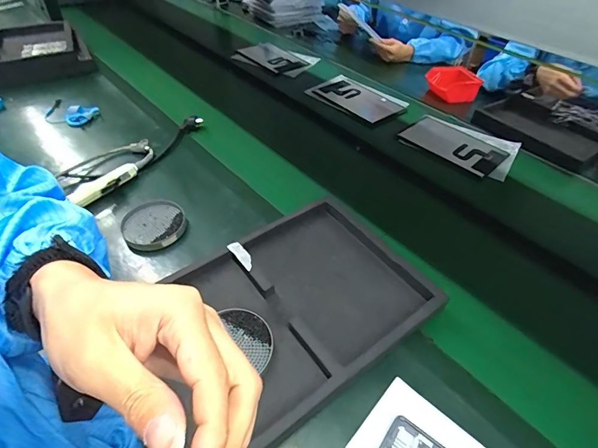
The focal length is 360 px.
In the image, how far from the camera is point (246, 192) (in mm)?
770

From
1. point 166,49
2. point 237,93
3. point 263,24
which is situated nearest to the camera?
point 237,93

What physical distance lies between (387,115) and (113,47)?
104.9cm

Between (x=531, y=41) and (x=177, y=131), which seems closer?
(x=531, y=41)

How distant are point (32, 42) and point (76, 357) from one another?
1.392 metres

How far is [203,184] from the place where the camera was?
2.606 ft

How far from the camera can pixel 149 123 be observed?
956mm

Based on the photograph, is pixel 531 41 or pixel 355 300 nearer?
pixel 531 41

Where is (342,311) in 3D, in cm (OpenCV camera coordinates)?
(6.7, 13.4, 55.3)

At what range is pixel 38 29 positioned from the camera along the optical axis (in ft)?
3.934

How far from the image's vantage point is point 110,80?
1106 millimetres

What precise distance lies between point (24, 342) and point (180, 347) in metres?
0.147

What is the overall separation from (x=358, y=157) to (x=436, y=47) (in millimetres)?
692

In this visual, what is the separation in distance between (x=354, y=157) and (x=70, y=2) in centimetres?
156.6

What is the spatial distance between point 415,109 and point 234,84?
611 millimetres

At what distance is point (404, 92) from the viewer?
1194mm

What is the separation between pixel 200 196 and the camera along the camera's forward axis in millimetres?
774

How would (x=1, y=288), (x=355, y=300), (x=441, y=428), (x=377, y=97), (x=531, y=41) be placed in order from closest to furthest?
(x=1, y=288) < (x=531, y=41) < (x=441, y=428) < (x=355, y=300) < (x=377, y=97)

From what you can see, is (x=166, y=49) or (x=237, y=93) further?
(x=166, y=49)

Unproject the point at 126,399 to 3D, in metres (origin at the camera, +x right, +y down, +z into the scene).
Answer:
(-0.071, 0.072, 0.149)

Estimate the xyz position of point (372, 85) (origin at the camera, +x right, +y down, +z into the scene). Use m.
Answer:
(0.246, -0.464, 1.211)

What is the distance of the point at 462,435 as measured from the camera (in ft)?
1.501

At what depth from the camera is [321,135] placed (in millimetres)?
1048
